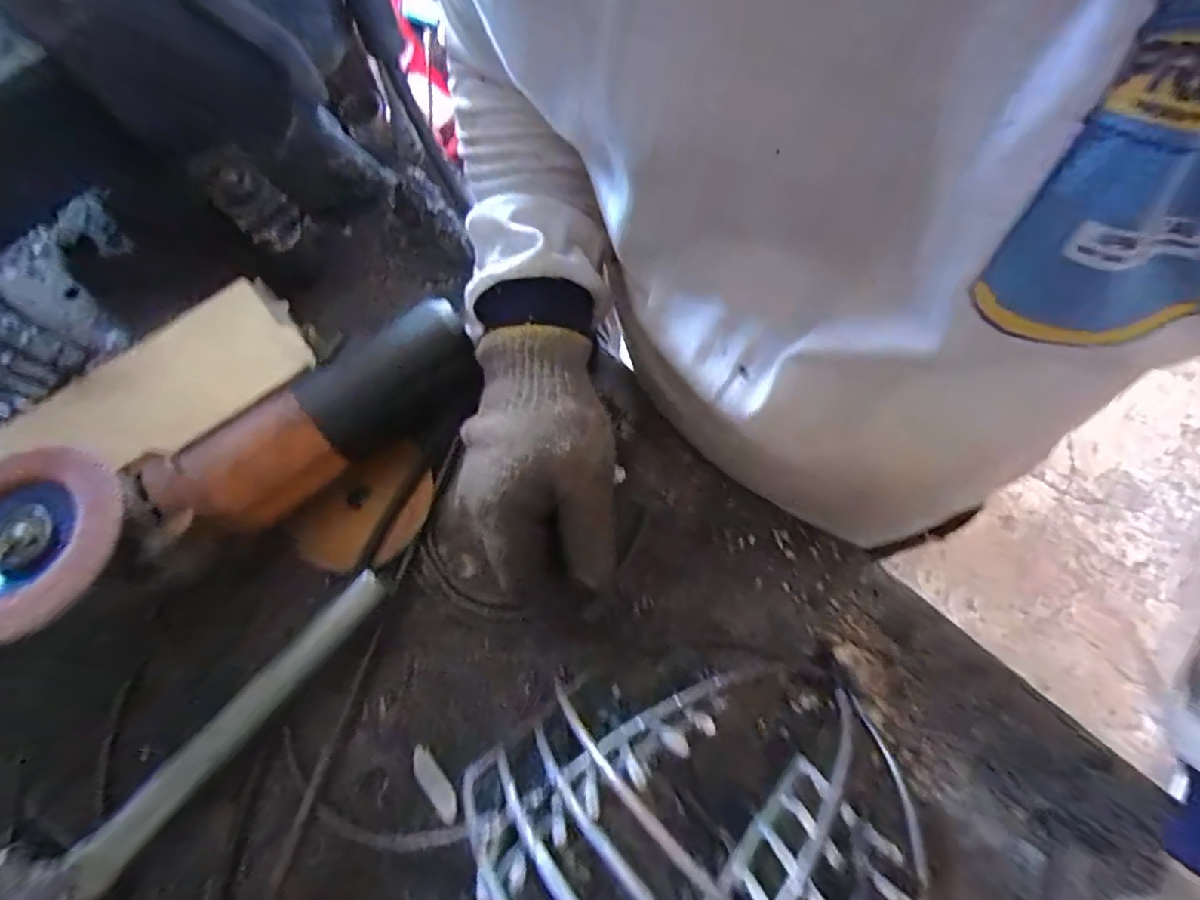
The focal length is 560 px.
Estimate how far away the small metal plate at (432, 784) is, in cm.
31.9
